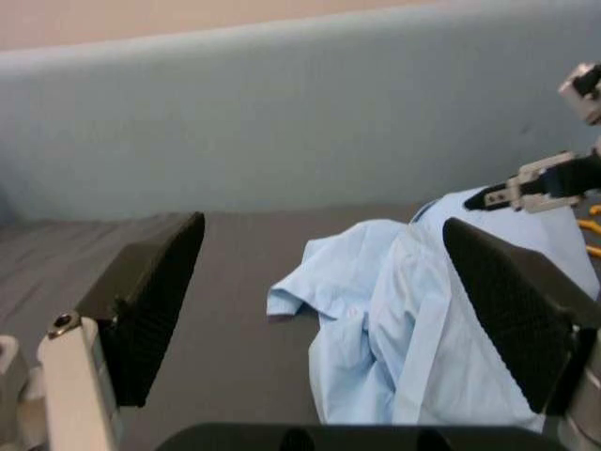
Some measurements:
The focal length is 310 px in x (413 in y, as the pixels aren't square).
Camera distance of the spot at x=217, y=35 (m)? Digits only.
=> 0.803
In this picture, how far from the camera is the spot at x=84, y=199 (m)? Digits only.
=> 0.939
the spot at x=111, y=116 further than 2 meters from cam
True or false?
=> False.
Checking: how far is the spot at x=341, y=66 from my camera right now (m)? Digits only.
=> 0.779
